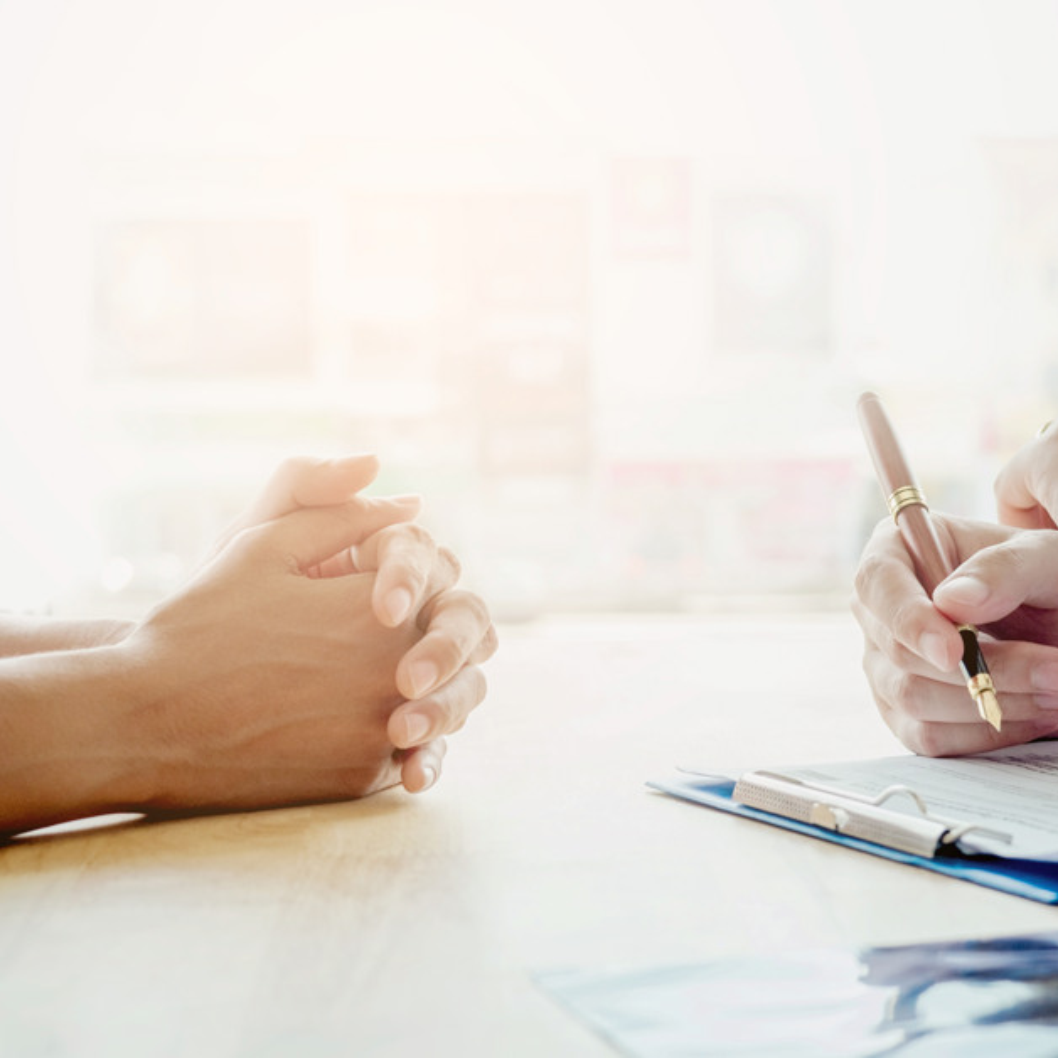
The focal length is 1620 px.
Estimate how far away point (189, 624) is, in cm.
60.9
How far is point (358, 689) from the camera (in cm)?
61.7
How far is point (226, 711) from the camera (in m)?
0.593
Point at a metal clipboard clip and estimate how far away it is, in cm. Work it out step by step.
Position in the image: (856, 814)
Edge pixels: (735, 785), (1008, 839)
Size in the image = √((1008 − 735)² + (839 − 785)²) = 278 px
Physical size ≈ 9.1 cm
Distance from the camera = focal length × physical size / size in the image = 1620 × 9.1 / 278 = 53.0 cm
